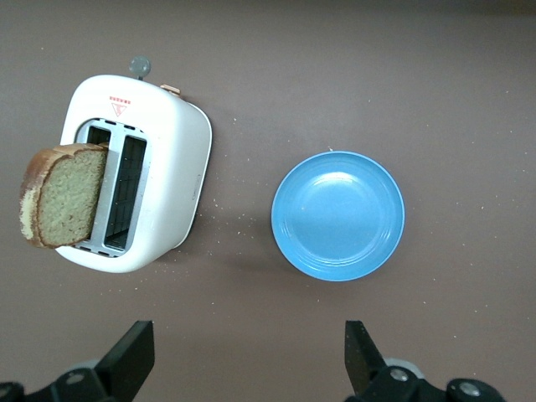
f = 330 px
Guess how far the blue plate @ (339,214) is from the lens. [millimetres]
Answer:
500 millimetres
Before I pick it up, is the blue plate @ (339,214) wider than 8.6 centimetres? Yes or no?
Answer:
yes
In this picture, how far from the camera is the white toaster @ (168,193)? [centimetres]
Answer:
36.7 centimetres
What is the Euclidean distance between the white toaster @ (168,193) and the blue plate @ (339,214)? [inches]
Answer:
10.2 inches
